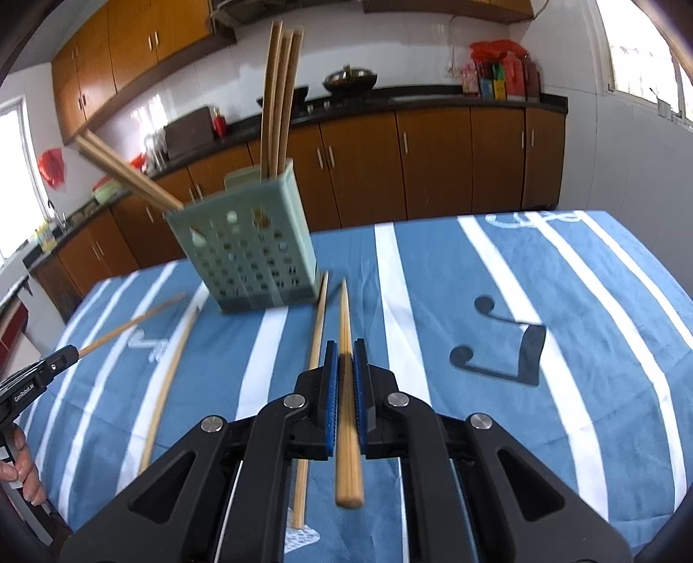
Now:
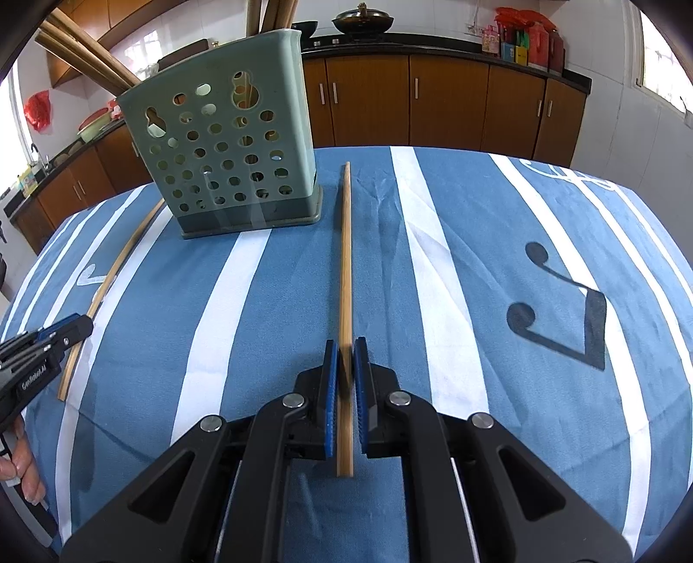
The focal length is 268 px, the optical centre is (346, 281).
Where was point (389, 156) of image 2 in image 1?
[373, 237]
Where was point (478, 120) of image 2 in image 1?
[466, 164]
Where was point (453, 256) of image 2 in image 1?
[415, 317]
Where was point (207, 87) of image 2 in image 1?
[235, 216]
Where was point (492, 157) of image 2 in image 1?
[460, 220]
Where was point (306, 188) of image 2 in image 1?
[309, 279]
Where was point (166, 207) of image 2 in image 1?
[203, 288]
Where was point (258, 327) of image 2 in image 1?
[285, 375]
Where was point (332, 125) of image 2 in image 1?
[332, 189]
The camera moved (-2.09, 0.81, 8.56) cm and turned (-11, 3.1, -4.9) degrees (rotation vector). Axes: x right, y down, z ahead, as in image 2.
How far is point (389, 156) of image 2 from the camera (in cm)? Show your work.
Same point in image 1: (373, 237)
Lens distortion: too large to triangulate
Estimated depth: about 27.1 cm
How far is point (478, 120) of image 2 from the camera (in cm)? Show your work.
Same point in image 1: (466, 164)
Lens distortion: too large to triangulate
Estimated depth: about 107.2 cm
